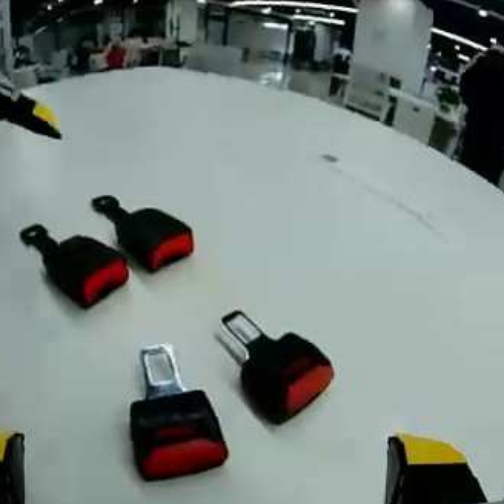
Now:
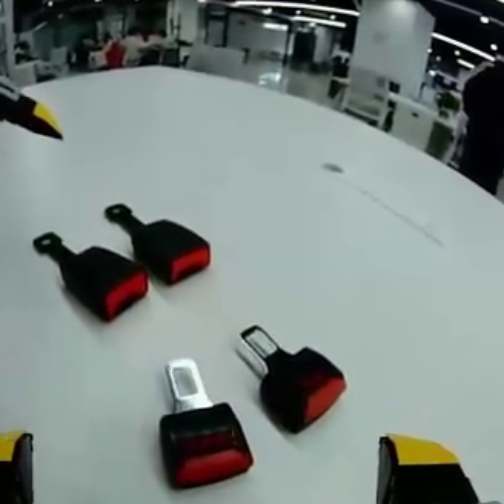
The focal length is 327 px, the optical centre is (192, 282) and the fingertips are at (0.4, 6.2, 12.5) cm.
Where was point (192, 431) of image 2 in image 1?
[164, 418]
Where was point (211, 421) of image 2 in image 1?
[183, 408]
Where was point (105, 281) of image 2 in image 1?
[84, 269]
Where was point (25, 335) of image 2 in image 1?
[5, 324]
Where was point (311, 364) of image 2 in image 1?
[294, 351]
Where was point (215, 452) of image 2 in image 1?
[188, 442]
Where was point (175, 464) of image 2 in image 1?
[146, 454]
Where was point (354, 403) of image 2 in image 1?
[343, 393]
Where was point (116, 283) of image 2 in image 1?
[94, 270]
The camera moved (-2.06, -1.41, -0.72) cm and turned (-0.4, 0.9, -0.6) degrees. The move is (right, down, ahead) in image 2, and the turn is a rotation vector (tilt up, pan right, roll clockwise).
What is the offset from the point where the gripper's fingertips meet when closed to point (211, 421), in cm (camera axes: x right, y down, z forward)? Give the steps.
Match in image 1: (183, 408)
Lens distortion: small
With the camera's turn undone = (183, 408) rotated by (0.4, -0.9, 0.6) degrees = (177, 405)
Shift in x = 177 - 211 = -34 px
Pixels from centre = 177 - 192 = -15 px
Depth = (focal length * move right - pixels from centre * move ahead) / shift = (327 * (-2.06) - (-15) * (-0.72)) / (-34) = (-673.62 - 10.8) / (-34) = -684.42 / (-34) = 20.1 cm
Right of the camera: about 1.2 cm
Down from the camera: about 9.2 cm
From the fingertips = (right, down, depth) - fingertips = (1.2, 9.2, 20.1) - (0.4, 6.2, 12.5) = (0.8, 3.0, 7.6) cm
Between the fingers? no
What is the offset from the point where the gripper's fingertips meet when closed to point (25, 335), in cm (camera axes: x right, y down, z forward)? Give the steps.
Match in image 1: (5, 324)
Lens distortion: too large to triangulate
Depth: about 25.7 cm
Right of the camera: about -14.6 cm
Down from the camera: about 4.7 cm
From the fingertips = (right, down, depth) - fingertips = (-14.6, 4.7, 25.7) - (0.4, 6.2, 12.5) = (-15.0, -1.5, 13.2) cm
Between the fingers? no
